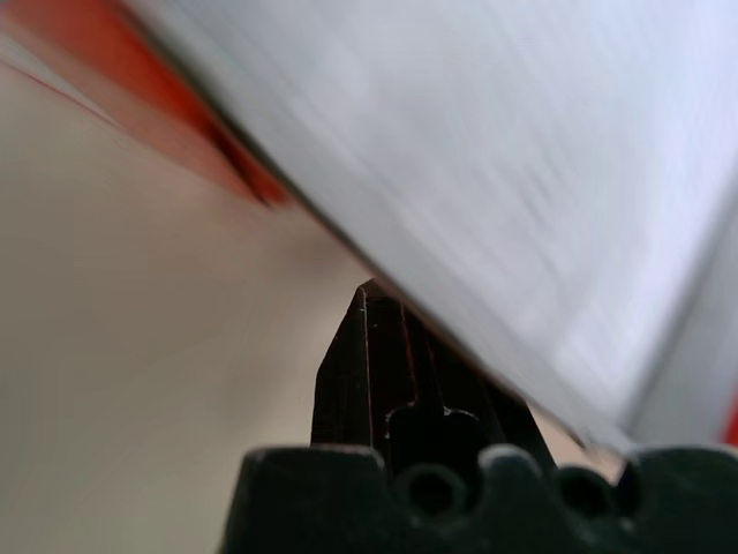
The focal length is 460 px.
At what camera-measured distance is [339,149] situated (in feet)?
0.400

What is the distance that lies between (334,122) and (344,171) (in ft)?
0.043

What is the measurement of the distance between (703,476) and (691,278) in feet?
0.358

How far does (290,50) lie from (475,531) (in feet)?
0.382

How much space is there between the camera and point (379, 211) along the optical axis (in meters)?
0.123

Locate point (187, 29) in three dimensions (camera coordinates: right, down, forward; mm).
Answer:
(-43, -59, 109)

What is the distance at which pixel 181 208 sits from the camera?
0.394 feet

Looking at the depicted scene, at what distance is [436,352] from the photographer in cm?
7.3

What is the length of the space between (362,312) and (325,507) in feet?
0.126

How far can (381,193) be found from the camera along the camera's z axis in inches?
4.86

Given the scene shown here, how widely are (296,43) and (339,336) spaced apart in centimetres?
8.3

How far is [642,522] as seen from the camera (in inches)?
2.00

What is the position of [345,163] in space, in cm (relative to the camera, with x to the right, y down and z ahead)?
(-0.5, -3.0, 12.2)

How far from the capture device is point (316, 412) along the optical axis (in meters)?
0.072

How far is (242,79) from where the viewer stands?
4.59 inches

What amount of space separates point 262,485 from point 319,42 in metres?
0.110

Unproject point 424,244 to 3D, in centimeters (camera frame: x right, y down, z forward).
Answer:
(1.6, -0.9, 12.5)

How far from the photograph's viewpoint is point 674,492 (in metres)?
0.053
